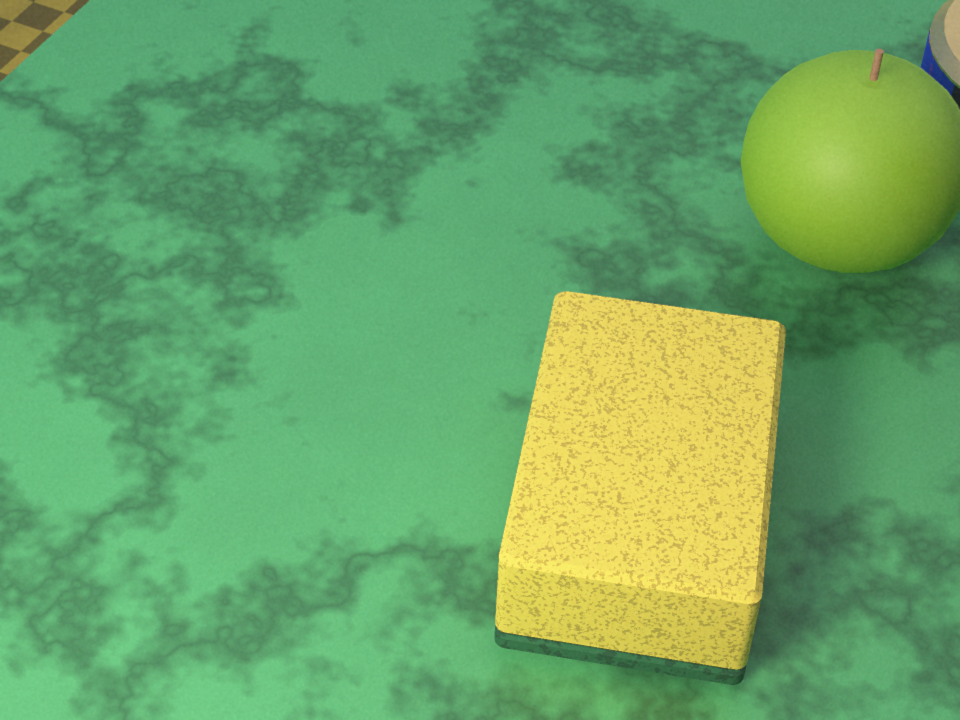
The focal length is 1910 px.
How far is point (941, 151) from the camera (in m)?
0.573
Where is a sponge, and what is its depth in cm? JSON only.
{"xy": [643, 489], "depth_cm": 49.8}
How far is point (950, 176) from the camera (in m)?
0.577
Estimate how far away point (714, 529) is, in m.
0.489
